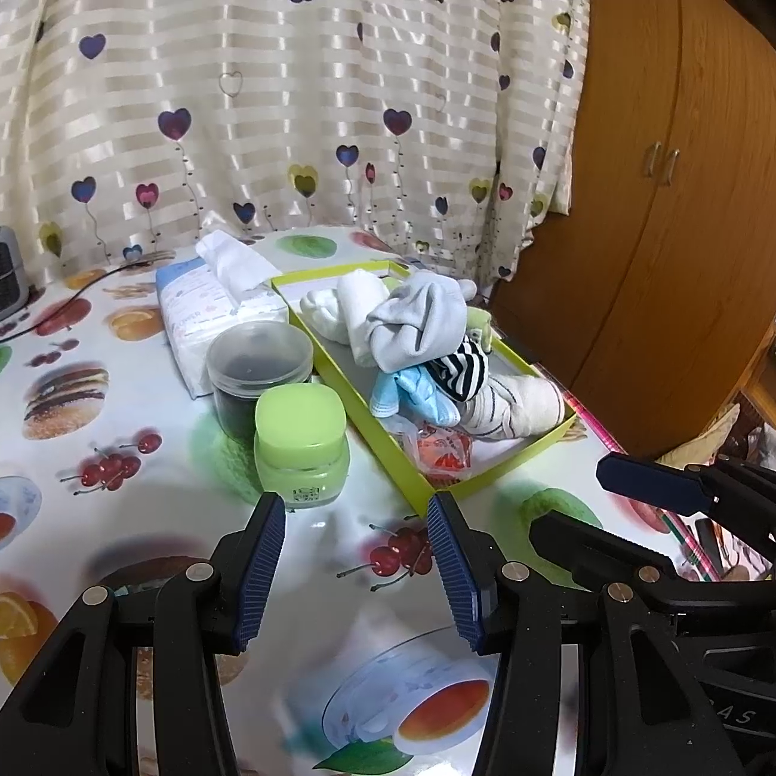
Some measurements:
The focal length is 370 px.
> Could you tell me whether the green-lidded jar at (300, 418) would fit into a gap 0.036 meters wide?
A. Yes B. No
B
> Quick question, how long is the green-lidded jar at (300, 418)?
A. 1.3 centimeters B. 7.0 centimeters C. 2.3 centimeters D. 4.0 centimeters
B
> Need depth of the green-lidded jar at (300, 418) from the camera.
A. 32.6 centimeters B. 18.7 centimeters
B
